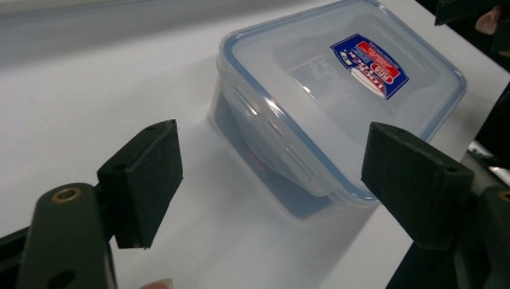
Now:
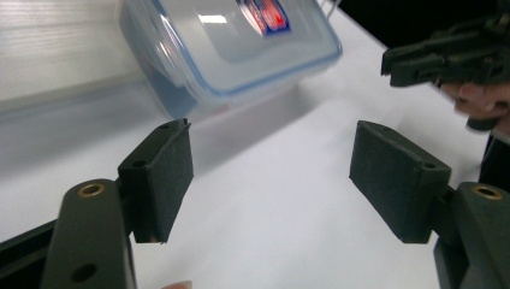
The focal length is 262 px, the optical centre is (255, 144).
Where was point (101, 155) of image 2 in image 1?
[70, 62]
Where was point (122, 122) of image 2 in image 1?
[93, 35]
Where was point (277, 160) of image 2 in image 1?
hidden
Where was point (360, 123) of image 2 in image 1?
on the gripper
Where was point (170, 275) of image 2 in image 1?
hidden
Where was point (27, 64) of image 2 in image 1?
out of view
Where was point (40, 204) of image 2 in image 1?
[7, 94]
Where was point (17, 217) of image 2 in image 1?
out of view
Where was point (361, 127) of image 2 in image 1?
on the gripper
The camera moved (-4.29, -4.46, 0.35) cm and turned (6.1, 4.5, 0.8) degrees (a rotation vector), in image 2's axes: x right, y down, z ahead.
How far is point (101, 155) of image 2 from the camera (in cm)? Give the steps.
Match in image 1: (70, 62)
Lens distortion: small
Without the rotation = (70, 62) rotated by (-6.1, -4.5, -0.8) degrees = (42, 91)
Parallax in y = 91 − 155 = -64 px
Pixels from centre = 91 − 144 = -53 px
Depth = (focal length × move down − pixels from centre × move ahead) ÷ parallax = (262 × (-4.46) − (-53) × 0.35) ÷ (-64) = (-1168.52 − (-18.55)) ÷ (-64) = -1149.97 ÷ (-64) = 18.0 cm
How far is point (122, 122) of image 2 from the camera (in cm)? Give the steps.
Match in image 1: (93, 35)
Lens distortion: small
Without the rotation = (93, 35) rotated by (-6.1, -4.5, -0.8) degrees = (69, 64)
Parallax in y = 64 − 122 = -58 px
Pixels from centre = 64 − 144 = -80 px
Depth = (focal length × move down − pixels from centre × move ahead) ÷ parallax = (262 × (-4.46) − (-80) × 0.35) ÷ (-58) = (-1168.52 − (-28)) ÷ (-58) = -1140.52 ÷ (-58) = 19.7 cm
